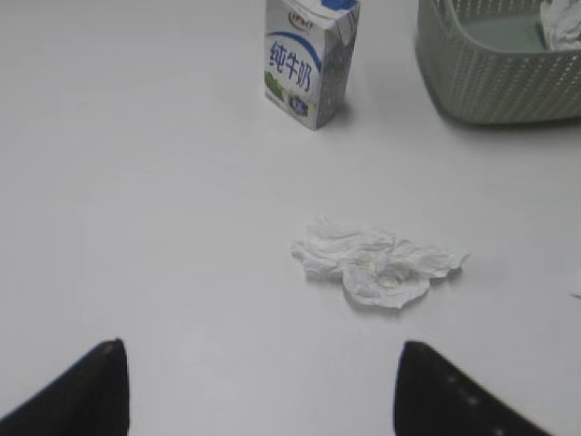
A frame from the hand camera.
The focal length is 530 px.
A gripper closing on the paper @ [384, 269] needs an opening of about 5.6 cm.
